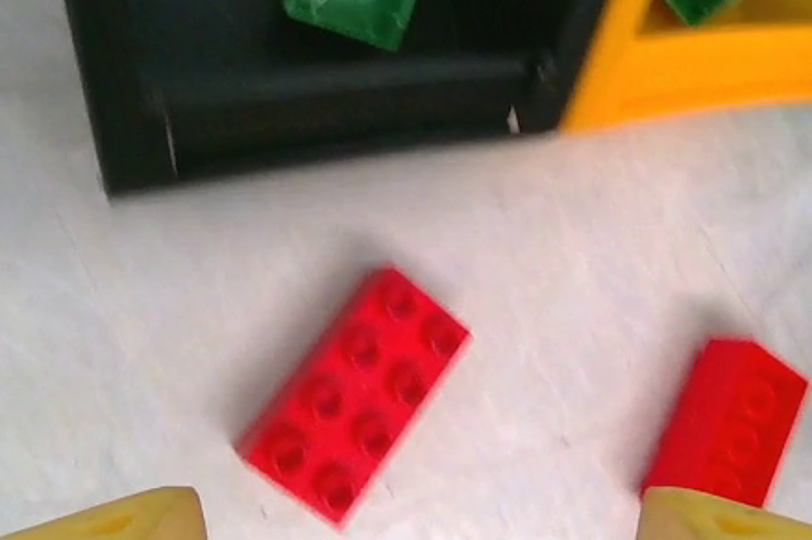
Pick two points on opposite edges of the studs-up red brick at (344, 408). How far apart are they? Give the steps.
Actual size ≈ 6.2 cm
Endpoints: (285, 488), (428, 297)
Size in pixels = √((428 - 285)² + (488 - 297)²) = 239 px
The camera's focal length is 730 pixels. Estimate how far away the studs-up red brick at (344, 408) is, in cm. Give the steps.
Depth = focal length · actual size / size in pixels = 730 · 6.2 / 239 = 18.9 cm
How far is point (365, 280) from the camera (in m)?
0.214
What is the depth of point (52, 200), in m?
0.184
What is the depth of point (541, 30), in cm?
18.5
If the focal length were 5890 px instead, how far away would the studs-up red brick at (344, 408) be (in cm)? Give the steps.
Depth = focal length · actual size / size in pixels = 5890 · 6.2 / 239 = 152.8 cm
